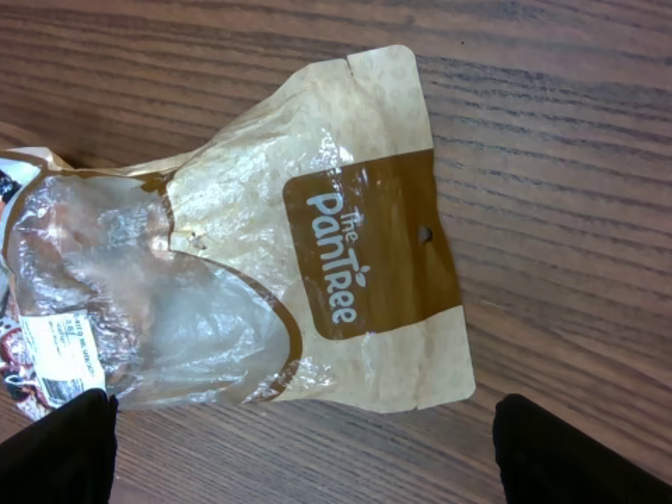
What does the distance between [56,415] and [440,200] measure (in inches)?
6.29

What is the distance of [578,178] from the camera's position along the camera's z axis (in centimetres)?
18.7

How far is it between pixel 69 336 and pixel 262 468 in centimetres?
11.2

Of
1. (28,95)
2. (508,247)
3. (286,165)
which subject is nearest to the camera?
(286,165)

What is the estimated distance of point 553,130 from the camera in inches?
7.33

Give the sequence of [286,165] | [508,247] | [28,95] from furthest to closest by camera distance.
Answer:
[28,95] → [508,247] → [286,165]

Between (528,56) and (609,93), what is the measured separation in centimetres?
3.4

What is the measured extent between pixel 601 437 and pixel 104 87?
0.276m

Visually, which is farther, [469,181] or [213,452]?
[213,452]

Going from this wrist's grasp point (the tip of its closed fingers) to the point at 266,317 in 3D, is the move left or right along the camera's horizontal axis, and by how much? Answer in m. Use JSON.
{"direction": "left", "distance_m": 0.024}

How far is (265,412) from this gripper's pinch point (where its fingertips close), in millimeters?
138

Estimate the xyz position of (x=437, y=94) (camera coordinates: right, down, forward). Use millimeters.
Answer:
(42, -66, 191)

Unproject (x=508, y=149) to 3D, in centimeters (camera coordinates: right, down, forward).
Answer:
(7.1, -4.2, 18.9)

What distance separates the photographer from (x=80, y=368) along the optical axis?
200 mm

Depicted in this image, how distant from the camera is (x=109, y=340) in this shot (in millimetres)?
196

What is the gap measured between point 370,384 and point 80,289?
5.22 inches

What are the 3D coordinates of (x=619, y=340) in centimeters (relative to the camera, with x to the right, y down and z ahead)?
(11.8, 3.7, 19.4)

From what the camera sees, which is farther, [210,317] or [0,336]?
[0,336]

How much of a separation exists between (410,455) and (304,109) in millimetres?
162

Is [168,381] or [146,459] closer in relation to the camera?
[168,381]

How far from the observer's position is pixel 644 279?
189 millimetres

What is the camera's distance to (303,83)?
0.579 ft

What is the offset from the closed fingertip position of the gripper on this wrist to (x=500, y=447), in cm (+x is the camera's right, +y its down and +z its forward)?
(3.8, 0.6, 0.0)

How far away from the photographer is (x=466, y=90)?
18.9cm

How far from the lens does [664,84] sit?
0.586 feet

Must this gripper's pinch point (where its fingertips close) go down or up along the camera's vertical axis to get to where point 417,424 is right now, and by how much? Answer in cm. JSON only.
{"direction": "down", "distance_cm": 4.6}

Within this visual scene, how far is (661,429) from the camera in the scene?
7.74 inches
